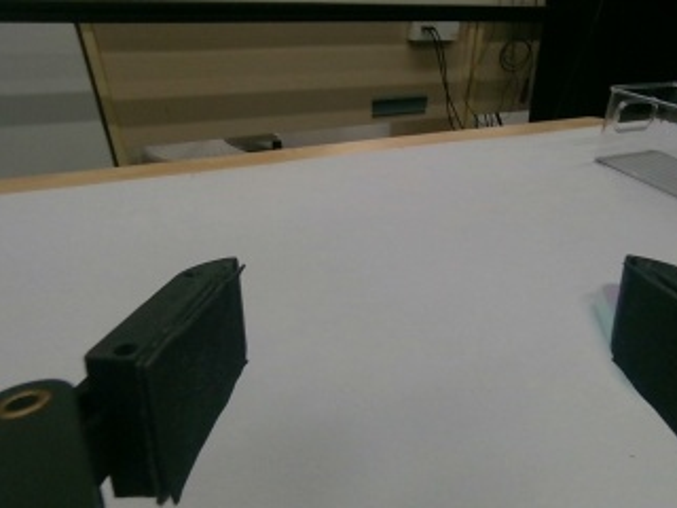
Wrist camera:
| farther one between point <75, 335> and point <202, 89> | point <202, 89> |
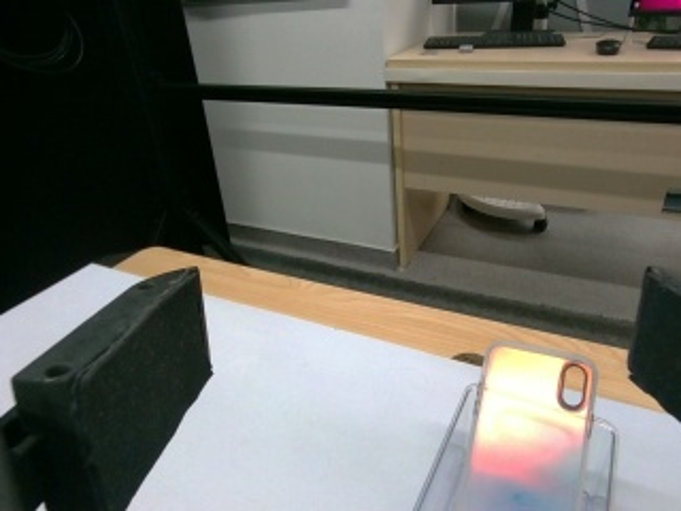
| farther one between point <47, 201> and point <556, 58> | point <47, 201> |
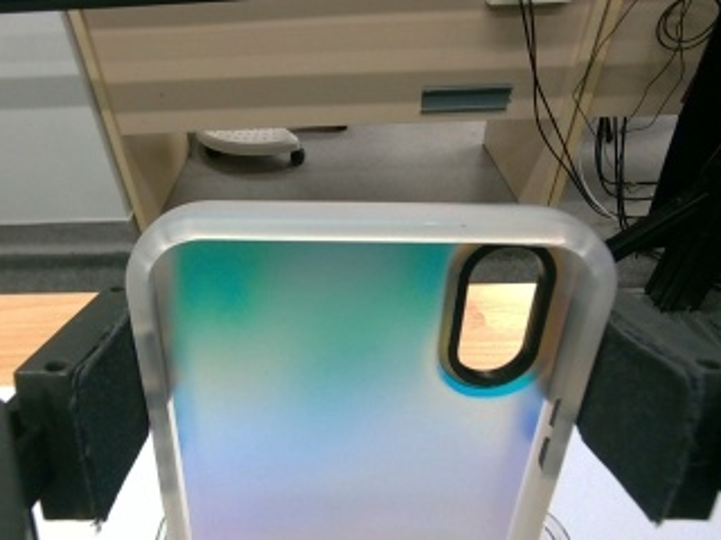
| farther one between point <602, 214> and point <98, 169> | point <602, 214> |
